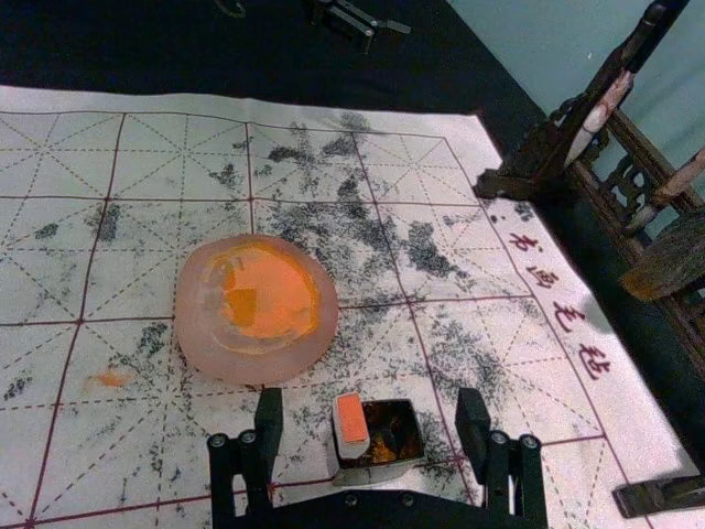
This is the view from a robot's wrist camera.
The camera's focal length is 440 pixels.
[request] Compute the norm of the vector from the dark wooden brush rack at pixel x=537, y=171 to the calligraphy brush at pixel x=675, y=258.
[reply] 16.2 cm.
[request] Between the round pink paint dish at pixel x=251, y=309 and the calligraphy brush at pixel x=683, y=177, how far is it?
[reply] 25.7 cm.
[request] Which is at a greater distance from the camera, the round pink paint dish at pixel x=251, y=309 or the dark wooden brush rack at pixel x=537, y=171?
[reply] The dark wooden brush rack.
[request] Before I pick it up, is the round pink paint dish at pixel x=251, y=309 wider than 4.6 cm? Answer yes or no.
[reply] Yes.
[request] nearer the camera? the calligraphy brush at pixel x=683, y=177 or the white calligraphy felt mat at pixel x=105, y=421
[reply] The white calligraphy felt mat.
